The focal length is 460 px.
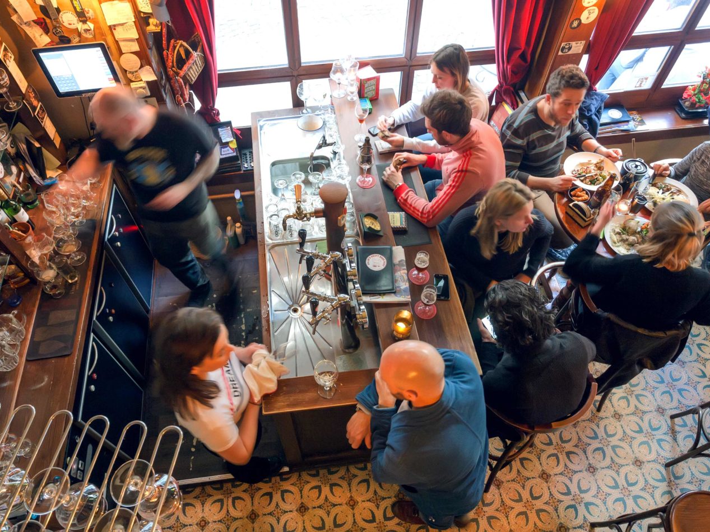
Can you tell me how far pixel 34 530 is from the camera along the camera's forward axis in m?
1.30

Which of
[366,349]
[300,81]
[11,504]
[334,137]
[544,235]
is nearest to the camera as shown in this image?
[11,504]

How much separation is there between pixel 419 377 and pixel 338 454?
1317mm

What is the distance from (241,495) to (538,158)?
3.00 meters

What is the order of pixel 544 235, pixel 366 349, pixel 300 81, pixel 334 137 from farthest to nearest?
1. pixel 300 81
2. pixel 334 137
3. pixel 544 235
4. pixel 366 349

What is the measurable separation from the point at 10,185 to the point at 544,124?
3.29 m

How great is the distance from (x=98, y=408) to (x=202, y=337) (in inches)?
42.7

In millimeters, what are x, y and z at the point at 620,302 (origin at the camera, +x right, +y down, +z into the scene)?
(1434, 198, 2511)

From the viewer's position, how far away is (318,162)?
324 cm

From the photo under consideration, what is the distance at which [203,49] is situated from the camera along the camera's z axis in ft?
11.0

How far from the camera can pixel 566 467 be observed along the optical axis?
115 inches

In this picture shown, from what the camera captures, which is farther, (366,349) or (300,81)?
(300,81)

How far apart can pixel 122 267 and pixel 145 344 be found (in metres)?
0.62

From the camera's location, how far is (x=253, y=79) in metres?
3.82

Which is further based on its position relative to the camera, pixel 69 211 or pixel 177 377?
pixel 69 211

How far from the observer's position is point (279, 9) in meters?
3.47

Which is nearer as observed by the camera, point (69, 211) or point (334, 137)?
point (69, 211)

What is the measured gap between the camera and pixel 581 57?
3.81m

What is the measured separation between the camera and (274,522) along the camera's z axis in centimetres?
270

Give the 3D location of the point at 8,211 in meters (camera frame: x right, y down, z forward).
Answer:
(-1.85, -0.29, 2.45)

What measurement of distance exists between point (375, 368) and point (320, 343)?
0.31 metres

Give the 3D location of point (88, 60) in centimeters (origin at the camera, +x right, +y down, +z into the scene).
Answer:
(-161, -124, 277)

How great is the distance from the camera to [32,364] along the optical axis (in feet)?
7.27
